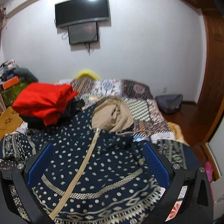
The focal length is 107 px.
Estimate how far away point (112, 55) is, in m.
1.28
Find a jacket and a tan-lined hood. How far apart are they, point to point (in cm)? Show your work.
Jacket: pixel (43, 101), depth: about 35.2 cm
Tan-lined hood: pixel (114, 115), depth: about 45.4 cm
Offset in the image plane: about 27.3 cm
Depth offset = 45.4 - 35.2 = 10.2 cm
Distance = sqrt(offset in the image plane^2 + depth offset^2) = sqrt(27.3^2 + 10.2^2) = 29.1 cm
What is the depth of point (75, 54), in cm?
131.4
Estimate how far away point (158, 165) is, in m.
0.07
